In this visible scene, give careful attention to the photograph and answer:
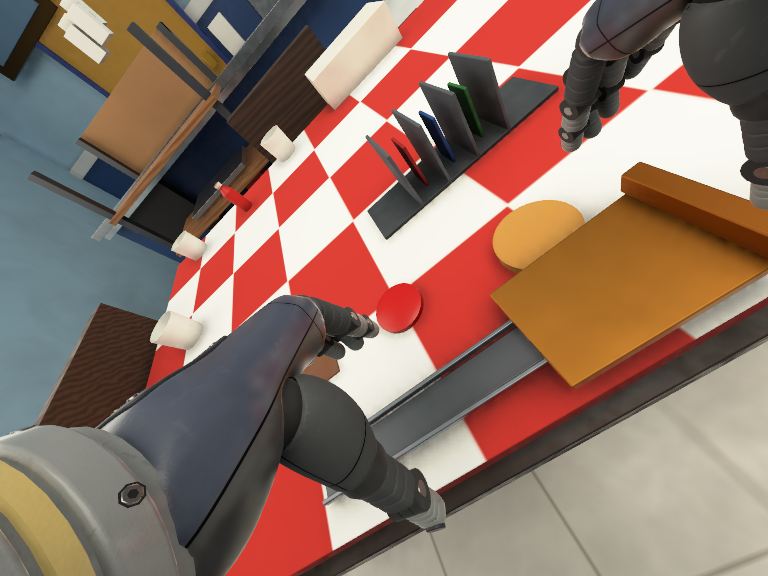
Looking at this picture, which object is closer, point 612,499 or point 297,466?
point 297,466

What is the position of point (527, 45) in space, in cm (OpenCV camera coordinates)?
(27.5, -46.6, 53.5)

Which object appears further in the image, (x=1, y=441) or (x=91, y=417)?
(x=91, y=417)

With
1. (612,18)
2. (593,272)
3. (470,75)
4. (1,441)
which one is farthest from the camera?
(470,75)

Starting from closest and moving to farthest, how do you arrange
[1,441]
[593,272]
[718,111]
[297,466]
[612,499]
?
[1,441]
[297,466]
[593,272]
[718,111]
[612,499]

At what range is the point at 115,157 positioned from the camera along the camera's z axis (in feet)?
6.029

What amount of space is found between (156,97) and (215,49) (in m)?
1.912

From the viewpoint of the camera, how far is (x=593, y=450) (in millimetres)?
796

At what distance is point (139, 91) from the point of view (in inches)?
66.07

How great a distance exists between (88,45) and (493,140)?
170.7cm

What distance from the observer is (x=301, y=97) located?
1210 millimetres

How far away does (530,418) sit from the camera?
27.3 centimetres

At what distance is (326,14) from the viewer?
1.687 m

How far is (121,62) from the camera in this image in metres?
2.831

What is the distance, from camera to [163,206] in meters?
1.986

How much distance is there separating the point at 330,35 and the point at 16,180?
3.516m

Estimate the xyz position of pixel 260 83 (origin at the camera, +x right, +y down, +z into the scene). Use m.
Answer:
(-0.502, -0.831, 1.133)

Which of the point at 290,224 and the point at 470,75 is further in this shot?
the point at 290,224

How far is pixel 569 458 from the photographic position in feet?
2.682

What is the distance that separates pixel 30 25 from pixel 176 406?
459.9 cm

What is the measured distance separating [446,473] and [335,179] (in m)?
0.701

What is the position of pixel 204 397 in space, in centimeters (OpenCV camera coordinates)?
(-4.4, 2.7, 6.9)

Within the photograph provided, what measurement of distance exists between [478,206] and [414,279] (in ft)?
0.488
